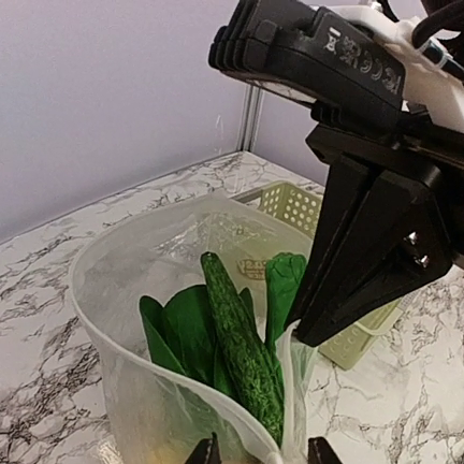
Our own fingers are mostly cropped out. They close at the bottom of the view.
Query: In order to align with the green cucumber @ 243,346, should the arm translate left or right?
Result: left
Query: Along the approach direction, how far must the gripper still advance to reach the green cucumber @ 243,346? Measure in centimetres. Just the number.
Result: 11.0
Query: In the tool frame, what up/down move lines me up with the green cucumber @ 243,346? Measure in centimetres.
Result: down: 4.5
